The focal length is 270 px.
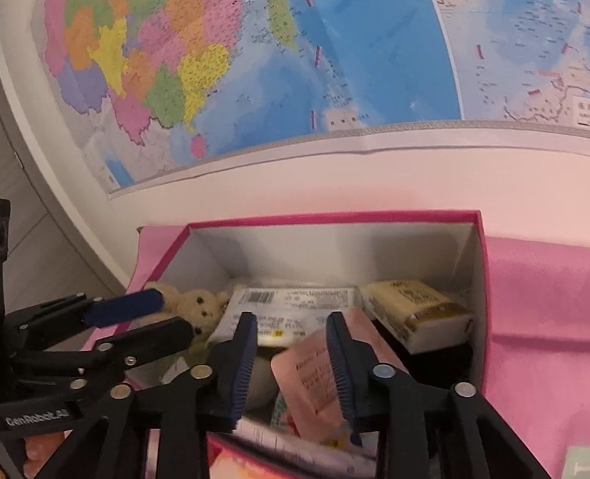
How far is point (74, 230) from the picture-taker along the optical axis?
103.8cm

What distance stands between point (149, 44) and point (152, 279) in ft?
0.852

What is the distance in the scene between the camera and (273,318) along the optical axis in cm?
20.8

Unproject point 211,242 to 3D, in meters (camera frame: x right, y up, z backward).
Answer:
(-0.094, -0.003, -0.299)

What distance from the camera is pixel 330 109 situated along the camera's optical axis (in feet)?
0.633

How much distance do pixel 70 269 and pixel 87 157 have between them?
848 mm

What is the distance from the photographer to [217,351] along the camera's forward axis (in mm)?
87

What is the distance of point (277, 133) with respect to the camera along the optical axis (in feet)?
0.767

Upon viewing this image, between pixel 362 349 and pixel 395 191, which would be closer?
pixel 362 349

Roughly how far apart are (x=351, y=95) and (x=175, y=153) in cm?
25.1

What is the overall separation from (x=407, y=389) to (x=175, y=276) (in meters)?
0.261

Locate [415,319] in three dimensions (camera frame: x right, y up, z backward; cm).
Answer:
(7.1, -4.7, -14.6)

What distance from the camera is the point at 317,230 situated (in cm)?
22.1

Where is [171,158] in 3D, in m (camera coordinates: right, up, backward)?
(-0.171, 0.114, -0.341)

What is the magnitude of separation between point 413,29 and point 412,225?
135 millimetres

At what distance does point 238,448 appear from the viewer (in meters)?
0.108

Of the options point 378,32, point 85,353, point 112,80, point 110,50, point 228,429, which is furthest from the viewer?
point 112,80

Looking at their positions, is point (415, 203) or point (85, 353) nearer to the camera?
point (85, 353)

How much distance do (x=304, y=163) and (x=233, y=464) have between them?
0.247 meters

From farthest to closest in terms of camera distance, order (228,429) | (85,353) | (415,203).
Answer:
(415,203)
(85,353)
(228,429)

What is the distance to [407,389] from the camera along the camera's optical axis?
65 millimetres

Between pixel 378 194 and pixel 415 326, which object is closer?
pixel 415 326

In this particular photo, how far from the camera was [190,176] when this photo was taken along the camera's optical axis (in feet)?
1.144
